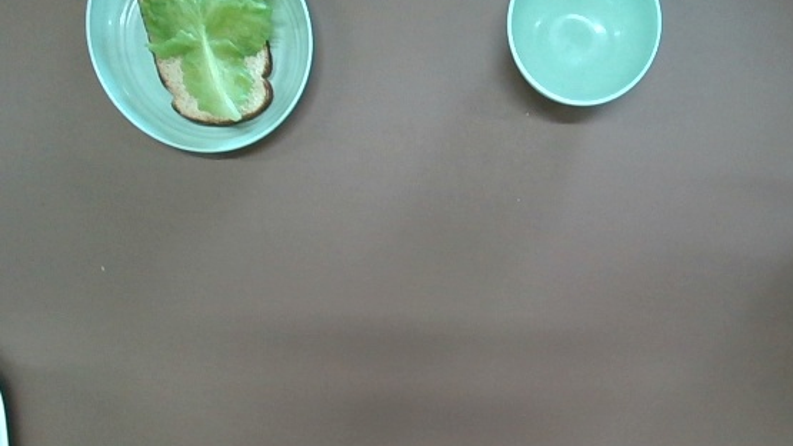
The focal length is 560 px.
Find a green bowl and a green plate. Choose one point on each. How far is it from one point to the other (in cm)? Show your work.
Green bowl: at (582, 12), depth ≈ 50.7 cm
Green plate: at (116, 33), depth ≈ 50.1 cm
Difference across the image ≈ 42.7 cm
Depth difference = 50.7 - 50.1 = 0.6 cm
Distance = sqrt(difference across the image^2 + depth difference^2) = sqrt(42.7^2 + 0.6^2) = 42.7 cm
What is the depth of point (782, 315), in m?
0.576
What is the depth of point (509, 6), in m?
0.475
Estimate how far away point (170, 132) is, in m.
0.514
